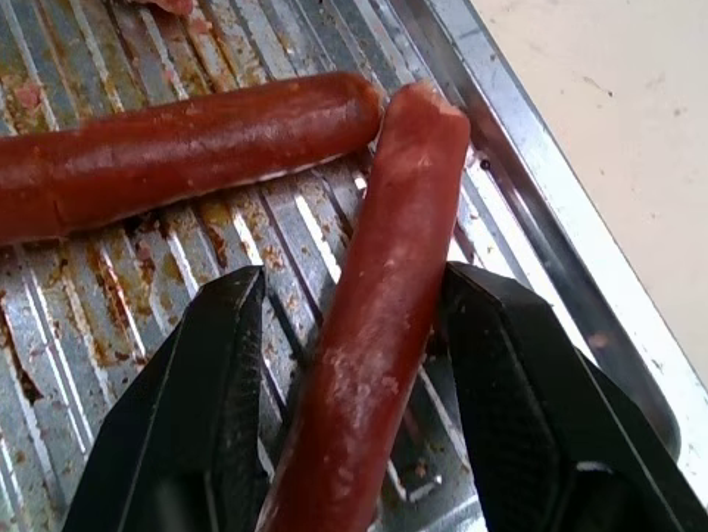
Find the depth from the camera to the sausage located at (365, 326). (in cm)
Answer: approx. 9.8 centimetres
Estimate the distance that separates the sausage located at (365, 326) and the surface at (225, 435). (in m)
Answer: approx. 0.038 metres
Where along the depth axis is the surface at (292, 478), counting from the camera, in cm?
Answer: approx. 9.4 centimetres
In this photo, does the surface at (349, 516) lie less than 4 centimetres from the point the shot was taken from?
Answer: no
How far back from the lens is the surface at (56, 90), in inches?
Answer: approx. 4.7 inches
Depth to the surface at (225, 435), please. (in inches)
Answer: approx. 2.5 inches
